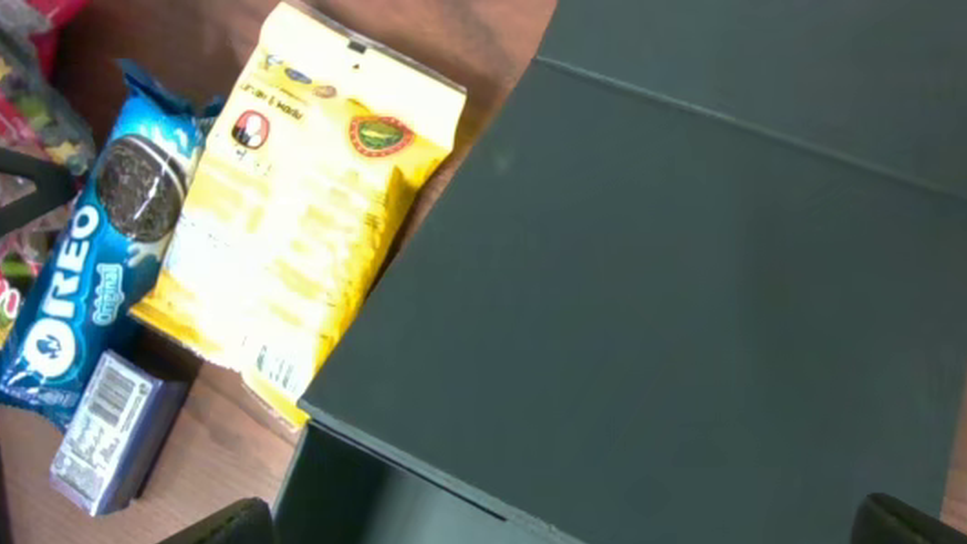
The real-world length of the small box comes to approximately 8.3 cm.
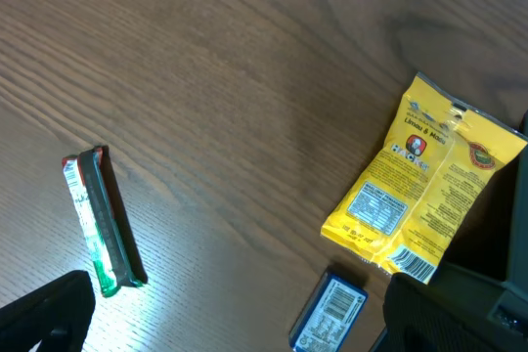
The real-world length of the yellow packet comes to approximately 16.6 cm.
